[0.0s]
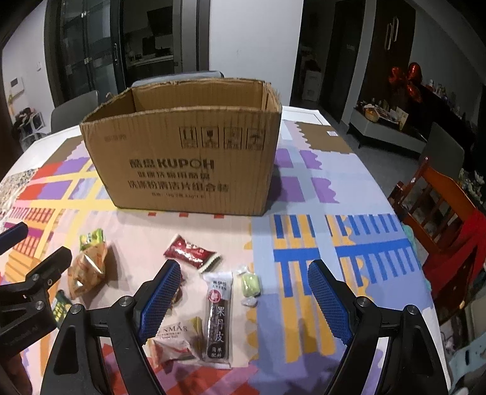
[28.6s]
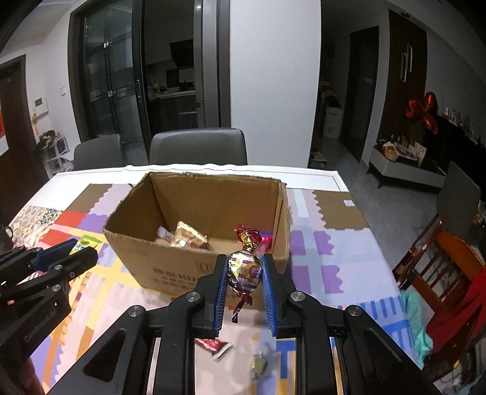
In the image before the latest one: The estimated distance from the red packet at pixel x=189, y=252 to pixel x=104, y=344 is 16.1 centimeters.
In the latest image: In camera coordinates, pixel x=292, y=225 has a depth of 42.5 centimeters.
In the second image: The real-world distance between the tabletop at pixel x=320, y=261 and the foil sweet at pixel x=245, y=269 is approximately 29.4 centimeters.
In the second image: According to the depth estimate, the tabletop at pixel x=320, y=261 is 34.0 centimeters from the camera.
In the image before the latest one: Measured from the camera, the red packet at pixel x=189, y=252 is 20.6 centimeters away.
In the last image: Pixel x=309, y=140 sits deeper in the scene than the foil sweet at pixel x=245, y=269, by 124.5 centimeters.
